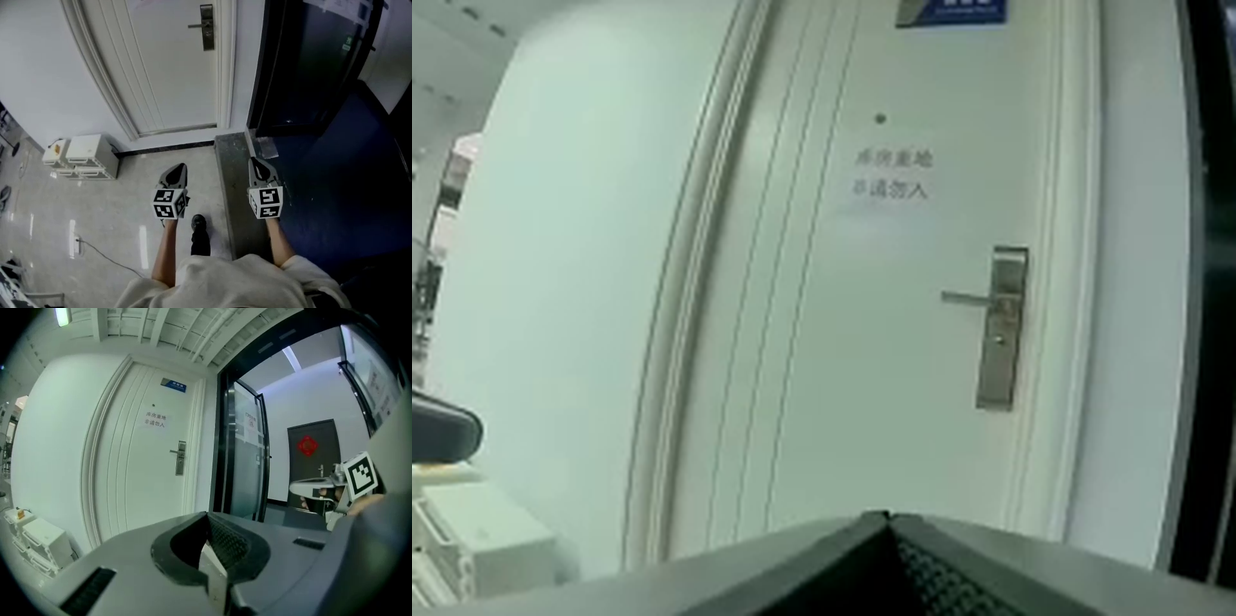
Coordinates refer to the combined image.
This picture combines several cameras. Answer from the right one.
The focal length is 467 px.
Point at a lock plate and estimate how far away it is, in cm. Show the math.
Location: (996, 332)
Endpoints: (993, 410), (1012, 247)
Size in the image = sqrt((1012 - 993)^2 + (410 - 247)^2) = 164 px
Real size: about 34.8 cm
Distance from the camera = focal length * real size / size in the image = 467 * 34.8 / 164 = 99.1 cm
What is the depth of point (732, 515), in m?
1.031
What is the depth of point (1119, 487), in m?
0.821
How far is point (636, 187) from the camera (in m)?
1.262
